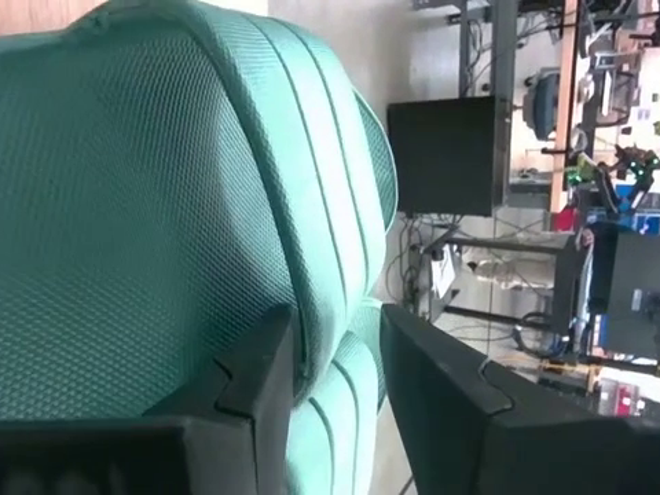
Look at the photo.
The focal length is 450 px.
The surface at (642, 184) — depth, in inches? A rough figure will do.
About 108 in

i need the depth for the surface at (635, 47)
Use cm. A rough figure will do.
About 269 cm

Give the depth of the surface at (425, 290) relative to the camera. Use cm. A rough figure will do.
About 296 cm

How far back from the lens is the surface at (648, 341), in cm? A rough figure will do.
About 243 cm

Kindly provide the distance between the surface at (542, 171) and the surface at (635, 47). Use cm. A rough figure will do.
About 90 cm

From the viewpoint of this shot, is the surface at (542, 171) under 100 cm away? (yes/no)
No

